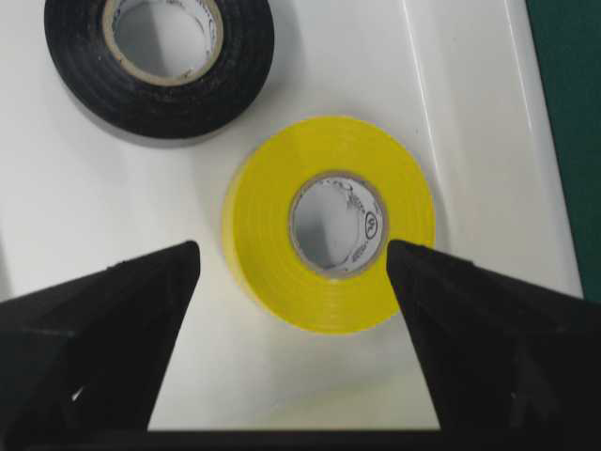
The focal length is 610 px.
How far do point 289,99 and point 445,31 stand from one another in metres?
0.065

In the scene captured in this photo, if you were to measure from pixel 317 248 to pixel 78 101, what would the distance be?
0.097m

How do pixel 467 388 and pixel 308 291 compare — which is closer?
pixel 467 388

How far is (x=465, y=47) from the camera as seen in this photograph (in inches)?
8.86

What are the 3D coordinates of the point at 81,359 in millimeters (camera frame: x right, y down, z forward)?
(-32, 19, 91)

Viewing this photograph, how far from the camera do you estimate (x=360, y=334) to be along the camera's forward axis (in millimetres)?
230

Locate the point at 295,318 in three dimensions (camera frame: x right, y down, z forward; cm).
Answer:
(-0.1, 2.8, 20.3)

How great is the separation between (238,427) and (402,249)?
105mm

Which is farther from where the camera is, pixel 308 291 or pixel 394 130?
pixel 394 130

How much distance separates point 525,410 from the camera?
83mm

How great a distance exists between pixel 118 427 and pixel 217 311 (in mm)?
100

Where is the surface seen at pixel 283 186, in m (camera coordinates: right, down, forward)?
(-0.005, -0.016, 0.204)

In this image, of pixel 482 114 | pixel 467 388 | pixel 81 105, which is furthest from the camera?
pixel 482 114

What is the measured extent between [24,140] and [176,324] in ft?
0.325

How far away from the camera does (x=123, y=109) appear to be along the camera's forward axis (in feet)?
0.619

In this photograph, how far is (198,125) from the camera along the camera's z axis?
195 millimetres

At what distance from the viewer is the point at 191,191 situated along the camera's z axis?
0.213m

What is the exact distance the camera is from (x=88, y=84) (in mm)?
186

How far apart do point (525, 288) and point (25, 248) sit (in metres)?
0.156

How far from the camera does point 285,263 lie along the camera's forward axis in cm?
20.3

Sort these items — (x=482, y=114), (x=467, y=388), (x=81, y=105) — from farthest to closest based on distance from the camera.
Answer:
(x=482, y=114)
(x=81, y=105)
(x=467, y=388)

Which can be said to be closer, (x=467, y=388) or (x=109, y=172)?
(x=467, y=388)

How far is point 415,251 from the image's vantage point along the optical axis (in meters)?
0.138
